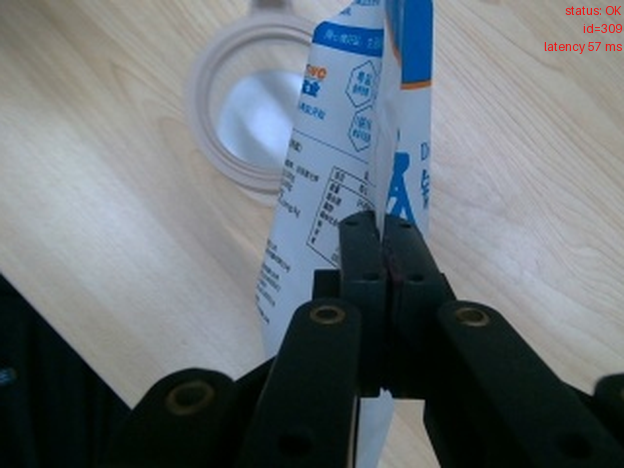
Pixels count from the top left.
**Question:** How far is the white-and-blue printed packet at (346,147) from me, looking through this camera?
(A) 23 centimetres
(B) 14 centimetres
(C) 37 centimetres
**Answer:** (B)

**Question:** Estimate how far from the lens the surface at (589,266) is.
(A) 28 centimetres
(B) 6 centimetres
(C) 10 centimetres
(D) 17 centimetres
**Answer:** (A)

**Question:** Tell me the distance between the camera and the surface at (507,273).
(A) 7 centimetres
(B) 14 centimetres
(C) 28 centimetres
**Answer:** (C)

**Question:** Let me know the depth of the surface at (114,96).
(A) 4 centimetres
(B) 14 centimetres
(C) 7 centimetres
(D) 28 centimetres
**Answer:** (D)

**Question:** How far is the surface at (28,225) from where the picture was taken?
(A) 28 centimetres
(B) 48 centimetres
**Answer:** (A)

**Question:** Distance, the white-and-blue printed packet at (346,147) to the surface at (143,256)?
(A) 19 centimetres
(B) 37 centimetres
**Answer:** (A)

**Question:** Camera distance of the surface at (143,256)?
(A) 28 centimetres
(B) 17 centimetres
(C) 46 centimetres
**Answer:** (A)

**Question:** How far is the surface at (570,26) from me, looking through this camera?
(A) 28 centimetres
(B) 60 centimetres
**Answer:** (A)

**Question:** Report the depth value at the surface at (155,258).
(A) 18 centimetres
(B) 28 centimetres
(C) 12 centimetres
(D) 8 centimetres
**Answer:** (B)

